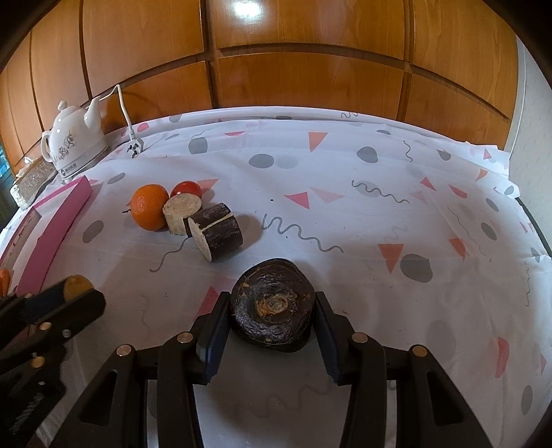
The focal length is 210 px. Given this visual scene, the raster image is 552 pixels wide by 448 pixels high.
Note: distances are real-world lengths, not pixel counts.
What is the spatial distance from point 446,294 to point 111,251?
0.280 metres

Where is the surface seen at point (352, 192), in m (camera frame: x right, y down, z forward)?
(0.084, -0.049, 0.202)

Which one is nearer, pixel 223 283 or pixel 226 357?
pixel 226 357

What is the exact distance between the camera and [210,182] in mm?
219

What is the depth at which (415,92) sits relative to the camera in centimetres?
27.1

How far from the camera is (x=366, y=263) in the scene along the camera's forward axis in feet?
0.460

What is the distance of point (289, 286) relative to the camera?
10.4cm

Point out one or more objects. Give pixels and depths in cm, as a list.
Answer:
- pale cut-faced dark-skinned cylinder [181,213]: 15.5 cm
- small red tomato-like fruit [186,188]: 18.0 cm
- dark brown wrinkled round fruit [273,307]: 10.0 cm

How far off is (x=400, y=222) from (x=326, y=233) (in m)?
0.077

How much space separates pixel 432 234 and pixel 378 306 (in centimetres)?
10.5

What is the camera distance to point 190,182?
7.32 inches

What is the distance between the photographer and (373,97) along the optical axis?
310 mm

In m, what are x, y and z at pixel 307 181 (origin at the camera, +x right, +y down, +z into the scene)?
(0.039, -0.062, 0.216)

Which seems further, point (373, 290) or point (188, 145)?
point (188, 145)

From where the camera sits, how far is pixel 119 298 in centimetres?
12.2

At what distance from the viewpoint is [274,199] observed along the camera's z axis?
0.195 m

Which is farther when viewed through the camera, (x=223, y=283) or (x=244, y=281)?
(x=223, y=283)

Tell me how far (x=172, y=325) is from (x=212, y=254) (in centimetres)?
5.2
